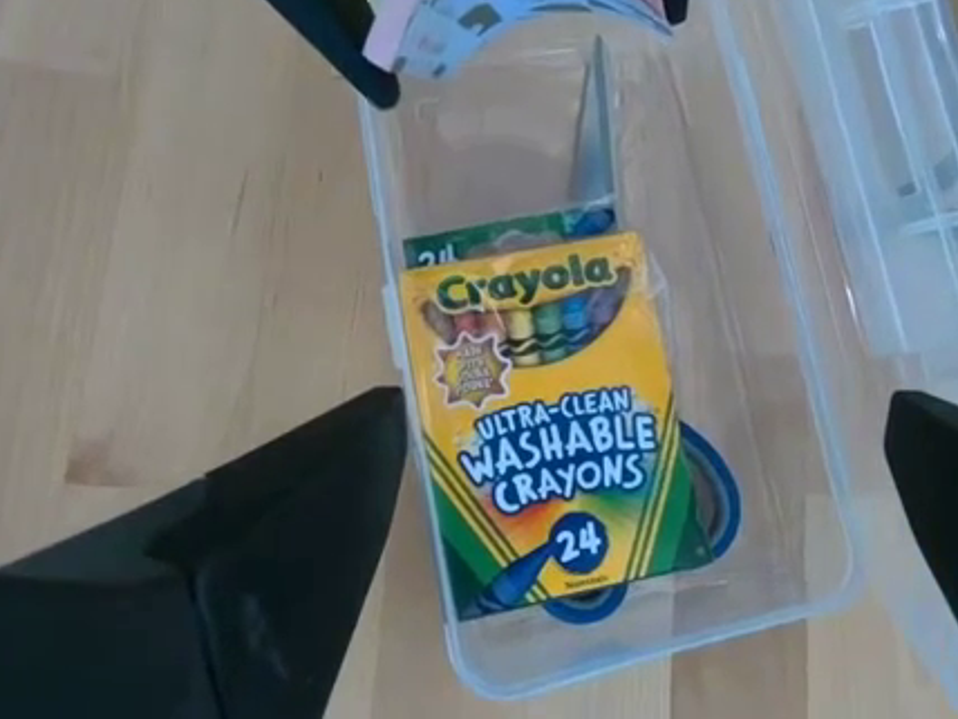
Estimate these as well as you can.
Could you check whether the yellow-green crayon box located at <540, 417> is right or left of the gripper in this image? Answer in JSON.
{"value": "left"}
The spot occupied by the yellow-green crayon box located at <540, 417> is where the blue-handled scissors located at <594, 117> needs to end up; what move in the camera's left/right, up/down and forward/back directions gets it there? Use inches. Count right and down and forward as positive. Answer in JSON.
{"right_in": -0.7, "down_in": 4.0, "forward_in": -2.7}
